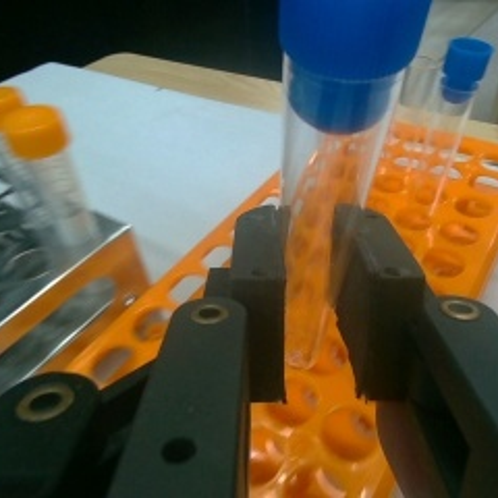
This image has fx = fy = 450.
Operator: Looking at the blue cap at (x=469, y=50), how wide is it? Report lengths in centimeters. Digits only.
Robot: 1.5
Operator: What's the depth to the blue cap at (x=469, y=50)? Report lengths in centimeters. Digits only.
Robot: 16.5
